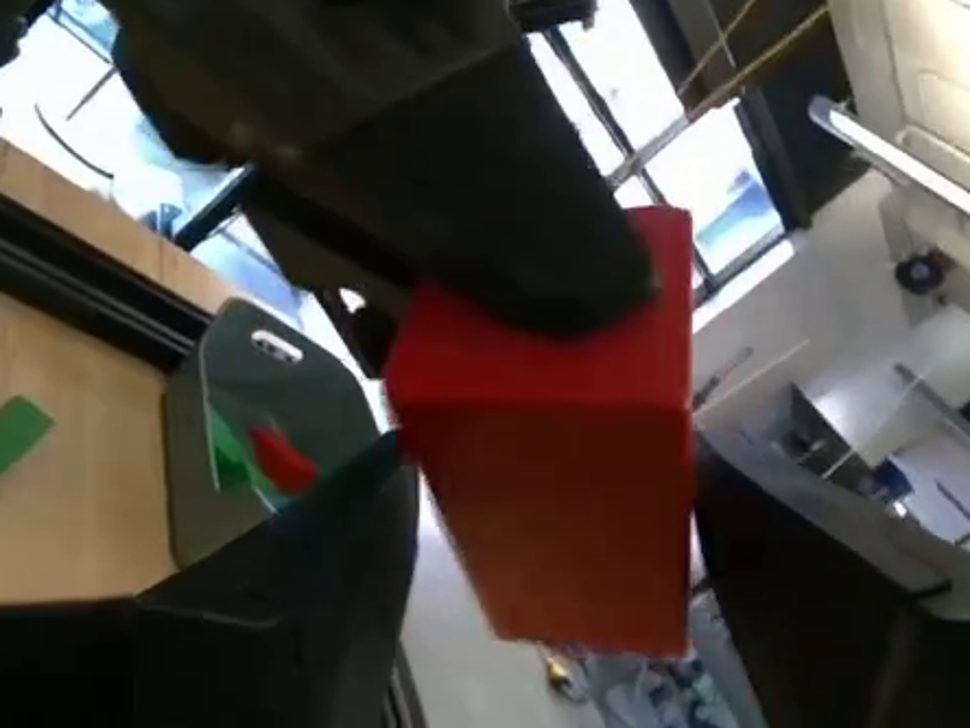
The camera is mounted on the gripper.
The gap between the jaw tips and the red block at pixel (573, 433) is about 2.7 centimeters.
